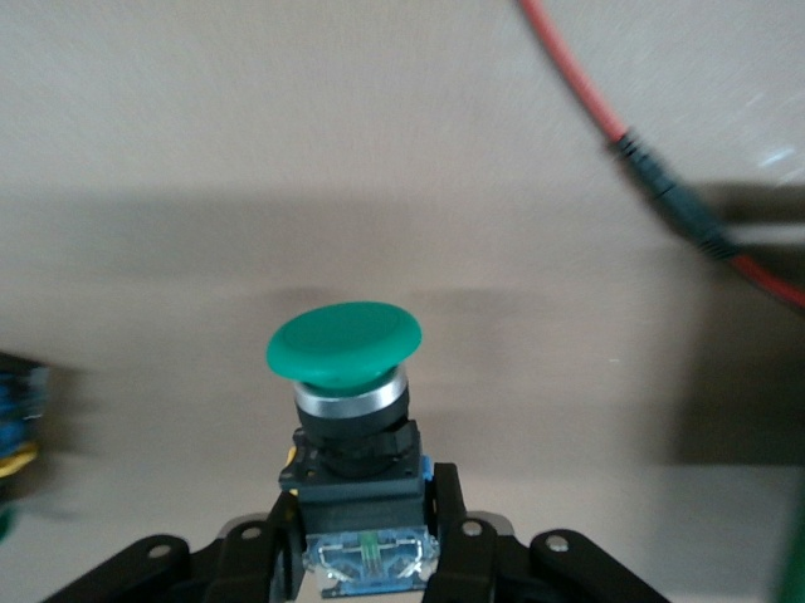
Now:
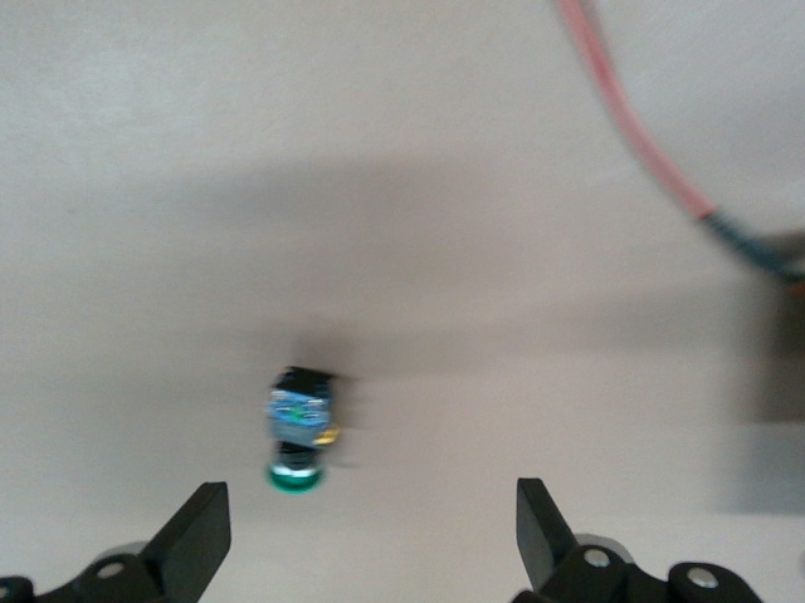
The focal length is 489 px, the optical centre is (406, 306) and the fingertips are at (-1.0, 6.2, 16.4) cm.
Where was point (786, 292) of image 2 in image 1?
[714, 272]
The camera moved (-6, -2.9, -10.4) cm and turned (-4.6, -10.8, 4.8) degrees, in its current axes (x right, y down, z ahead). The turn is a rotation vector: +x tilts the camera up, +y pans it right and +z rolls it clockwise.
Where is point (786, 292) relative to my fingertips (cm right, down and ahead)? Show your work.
In image 1: (714, 272)
Lens distortion: small
Without the rotation = (714, 272) rotated by (4.6, 10.8, -4.8) degrees = (860, 189)
Parallax in y = 189 - 292 = -103 px
Pixels from centre = 189 - 306 = -117 px
Depth = (focal length * move down - pixels from centre * move ahead) / parallax = (489 * (-2.9) - (-117) * (-10.4)) / (-103) = (-1418.1 - 1216.8) / (-103) = -2634.9 / (-103) = 25.6 cm
Right of the camera ≈ 20.2 cm
Down from the camera ≈ -0.8 cm
Offset = (right, down, depth) - fingertips = (20.2, -0.8, 25.6) - (-1.0, 6.2, 16.4) = (21.2, -7.0, 9.2) cm
Between the fingers? no
